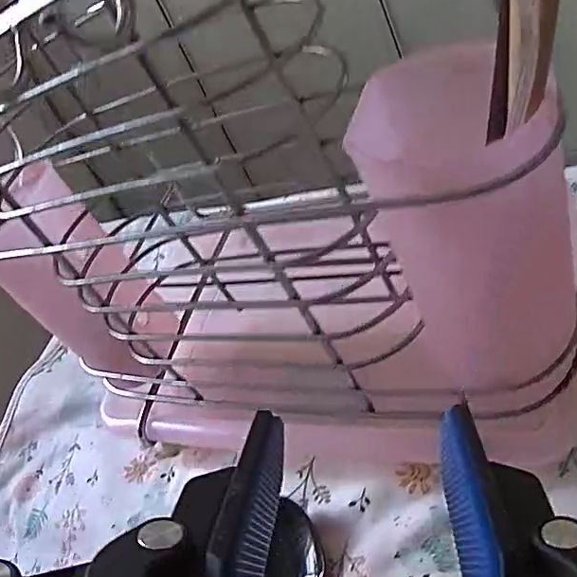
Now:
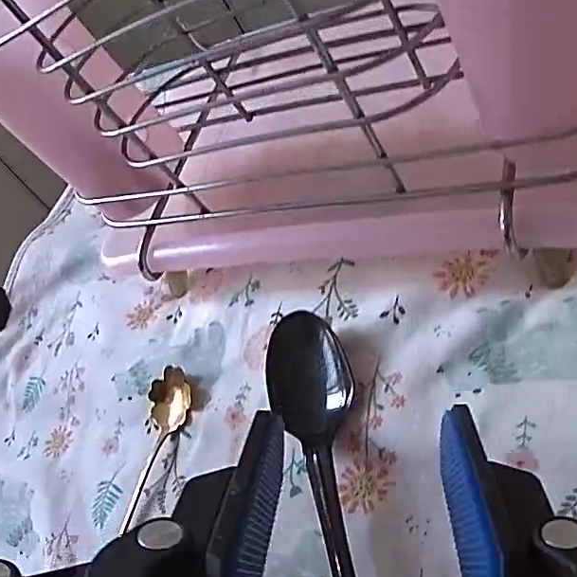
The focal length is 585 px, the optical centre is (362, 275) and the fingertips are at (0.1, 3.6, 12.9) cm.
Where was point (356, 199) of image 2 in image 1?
[333, 411]
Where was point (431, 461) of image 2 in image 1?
out of view
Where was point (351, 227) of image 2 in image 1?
[327, 431]
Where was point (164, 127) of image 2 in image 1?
[163, 313]
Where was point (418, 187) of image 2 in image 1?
[386, 409]
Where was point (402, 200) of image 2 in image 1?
[372, 417]
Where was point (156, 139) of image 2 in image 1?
[156, 325]
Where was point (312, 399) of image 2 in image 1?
[289, 572]
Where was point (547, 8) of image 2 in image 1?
[500, 309]
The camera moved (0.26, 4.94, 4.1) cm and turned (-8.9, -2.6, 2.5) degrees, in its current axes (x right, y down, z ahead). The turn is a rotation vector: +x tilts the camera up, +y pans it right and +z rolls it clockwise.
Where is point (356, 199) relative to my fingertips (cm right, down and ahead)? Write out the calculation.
Same point in image 1: (333, 411)
Lens distortion: small
With the camera's turn undone = (333, 411) rotated by (8.9, 2.6, -2.5) degrees = (364, 318)
Parallax in y = 318 - 199 = 119 px
Pixels from centre = 318 - 275 = 43 px
Depth = (focal length × move down - pixels from centre × move ahead) / parallax = (585 × 4.94 - 43 × 4.1) / 119 = (2889.9 - 176.3) / 119 = 2713.6 / 119 = 22.8 cm
Right of the camera = (x - centre x) × depth / focal length = (356 - 362) × 22.8 / 585 = -0.2 cm
Down from the camera = (y - centre y) × depth / focal length = (199 - 275) × 22.8 / 585 = -3.0 cm
Offset = (right, down, depth) - fingertips = (-0.2, -3.0, 22.8) - (0.1, 3.6, 12.9) = (-0.3, -6.6, 9.9) cm
Would closing now pinch that exact spot? no
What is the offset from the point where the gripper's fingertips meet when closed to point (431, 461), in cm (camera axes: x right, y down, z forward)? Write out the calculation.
Same point in image 1: out of view, so can't triangulate
Estimated depth ≈ 19.1 cm
Right of the camera ≈ 2.3 cm
Down from the camera ≈ 6.3 cm
Offset = (right, down, depth) - fingertips = (2.3, 6.3, 19.1) - (0.1, 3.6, 12.9) = (2.2, 2.7, 6.2) cm
Would closing now pinch that exact spot? no
